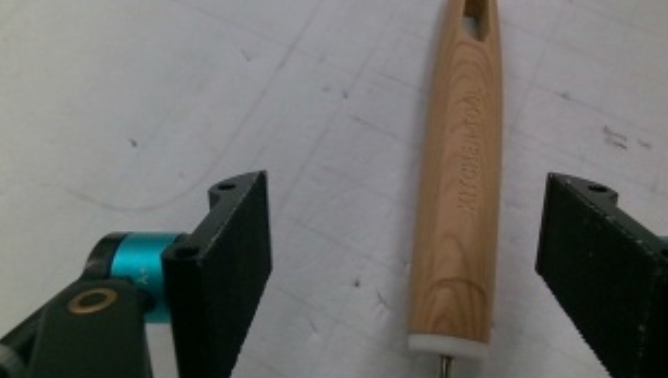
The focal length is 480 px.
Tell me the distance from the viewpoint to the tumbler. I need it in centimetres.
I'd need a view that shows the tumbler, and this one doesn't.

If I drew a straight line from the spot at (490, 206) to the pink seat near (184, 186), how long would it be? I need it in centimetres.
I don't see a pink seat.

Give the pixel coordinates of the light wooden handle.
(459, 171)

